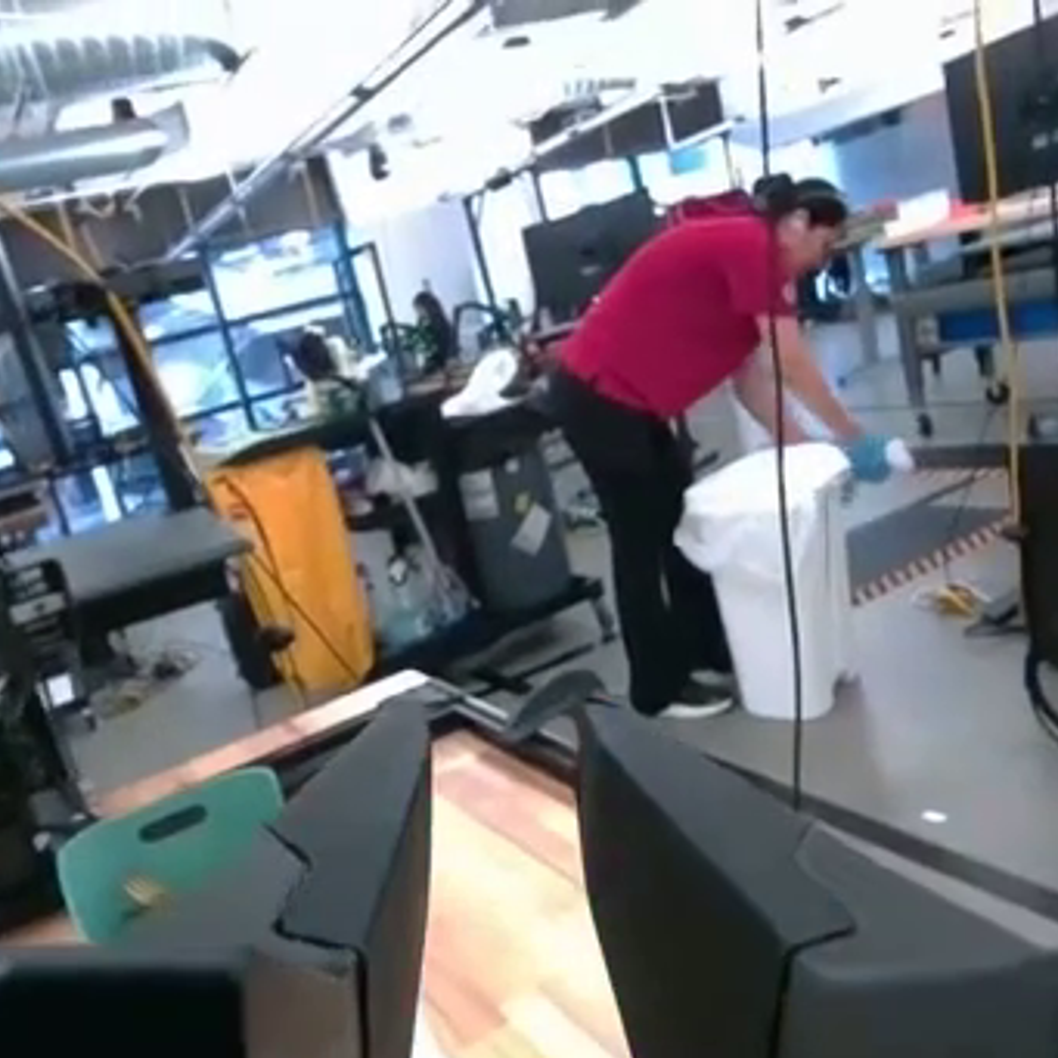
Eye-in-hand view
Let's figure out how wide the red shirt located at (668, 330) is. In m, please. about 0.349 metres
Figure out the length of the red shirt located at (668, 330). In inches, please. about 19.7 inches
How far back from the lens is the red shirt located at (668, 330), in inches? about 88.2 inches
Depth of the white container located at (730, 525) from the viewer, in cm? about 228.3 centimetres
